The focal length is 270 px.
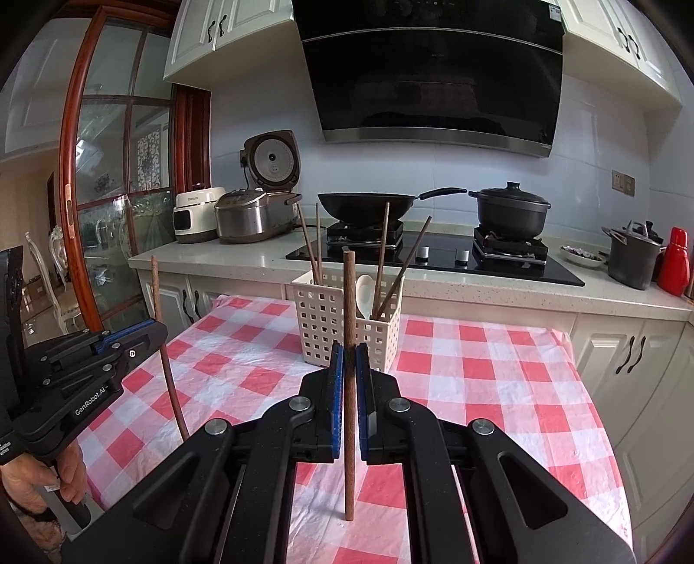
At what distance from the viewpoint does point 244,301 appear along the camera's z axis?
2.213 ft

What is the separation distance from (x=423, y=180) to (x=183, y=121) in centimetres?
130.4

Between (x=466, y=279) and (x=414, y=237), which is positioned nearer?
(x=466, y=279)

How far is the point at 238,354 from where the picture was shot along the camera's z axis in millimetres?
458

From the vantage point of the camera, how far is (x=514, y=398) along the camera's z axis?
0.325m

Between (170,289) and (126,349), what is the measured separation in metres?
0.863

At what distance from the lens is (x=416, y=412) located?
72 mm

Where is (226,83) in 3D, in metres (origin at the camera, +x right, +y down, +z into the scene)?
(-0.668, -1.107, 1.034)

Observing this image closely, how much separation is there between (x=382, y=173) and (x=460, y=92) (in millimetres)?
475

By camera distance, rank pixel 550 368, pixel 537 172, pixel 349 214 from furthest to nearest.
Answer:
pixel 537 172, pixel 349 214, pixel 550 368

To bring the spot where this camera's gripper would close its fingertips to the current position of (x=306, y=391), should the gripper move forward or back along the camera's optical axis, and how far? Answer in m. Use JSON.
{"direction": "back", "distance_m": 0.040}

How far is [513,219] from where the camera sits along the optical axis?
0.616 metres

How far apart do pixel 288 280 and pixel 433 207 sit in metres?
0.709

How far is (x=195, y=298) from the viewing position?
79.5 cm

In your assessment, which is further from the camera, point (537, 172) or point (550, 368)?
point (537, 172)

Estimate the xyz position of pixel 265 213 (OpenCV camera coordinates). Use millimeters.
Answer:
(-293, -259, 887)

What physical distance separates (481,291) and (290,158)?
90.7cm

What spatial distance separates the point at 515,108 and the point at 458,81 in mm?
223

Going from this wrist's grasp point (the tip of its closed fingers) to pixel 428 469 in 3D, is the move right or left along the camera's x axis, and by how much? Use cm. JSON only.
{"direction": "right", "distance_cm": 1.7}

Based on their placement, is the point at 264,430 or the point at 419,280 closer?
the point at 264,430

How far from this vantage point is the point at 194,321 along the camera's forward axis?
841 millimetres

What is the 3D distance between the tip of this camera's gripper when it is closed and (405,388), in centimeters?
28.5

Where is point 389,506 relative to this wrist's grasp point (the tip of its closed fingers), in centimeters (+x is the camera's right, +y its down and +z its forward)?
(4.1, 18.7, 7.4)

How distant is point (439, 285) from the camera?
1.723ft

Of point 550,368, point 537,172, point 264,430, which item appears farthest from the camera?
point 537,172

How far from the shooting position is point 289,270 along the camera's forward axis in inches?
24.34

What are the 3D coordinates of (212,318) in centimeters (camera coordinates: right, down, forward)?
(-32.9, 7.6, 58.6)
